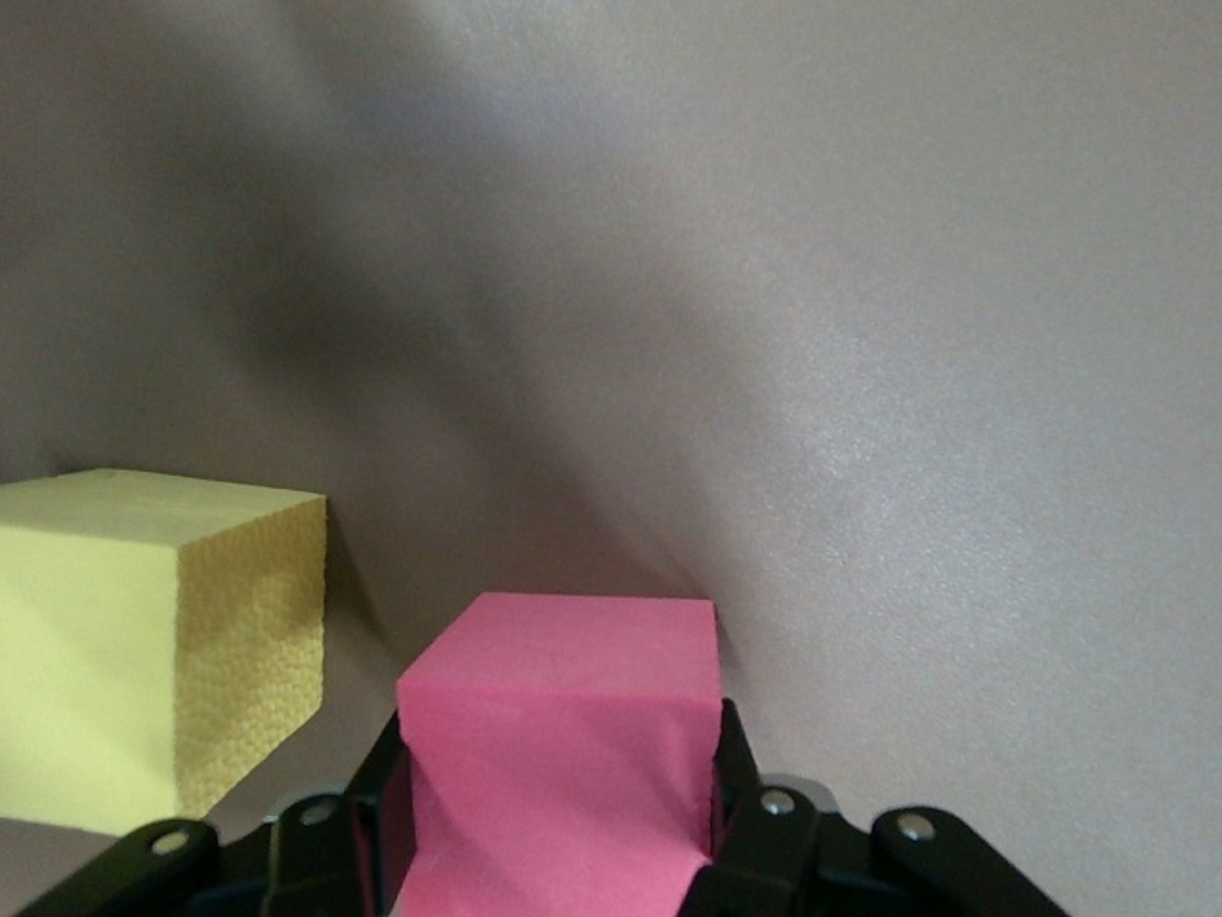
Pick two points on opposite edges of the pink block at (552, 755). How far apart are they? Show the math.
Real span ≈ 5.5 cm
Opposite edges: (413, 755), (713, 755)
Apparent span = 713 - 413 = 300 px
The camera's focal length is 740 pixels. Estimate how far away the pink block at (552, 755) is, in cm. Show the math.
Depth = focal length × real span / apparent span = 740 × 5.5 / 300 = 13.6 cm
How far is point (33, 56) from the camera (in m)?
0.184
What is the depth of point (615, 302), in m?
0.178
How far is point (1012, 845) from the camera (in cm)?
18.4
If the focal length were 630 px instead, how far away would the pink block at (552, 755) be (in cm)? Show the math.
Depth = focal length × real span / apparent span = 630 × 5.5 / 300 = 11.6 cm
